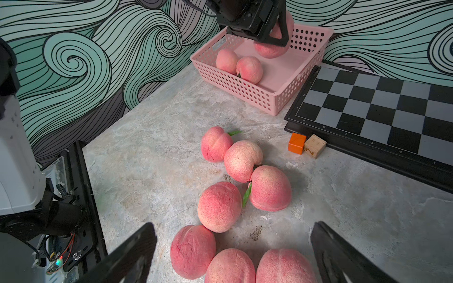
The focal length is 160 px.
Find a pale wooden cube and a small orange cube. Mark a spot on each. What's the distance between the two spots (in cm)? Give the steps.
Pale wooden cube: pixel (315, 144), depth: about 31.5 cm
Small orange cube: pixel (296, 143), depth: about 32.6 cm
Difference in the image plane: about 3.2 cm
Depth difference = 32.6 - 31.5 = 1.1 cm
Distance = sqrt(difference in the image plane^2 + depth difference^2) = sqrt(3.2^2 + 1.1^2) = 3.4 cm
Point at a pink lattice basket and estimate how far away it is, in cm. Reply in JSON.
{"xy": [279, 74], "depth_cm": 47.3}
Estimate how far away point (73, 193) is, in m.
0.438
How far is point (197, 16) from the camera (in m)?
0.643
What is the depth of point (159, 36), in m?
0.593
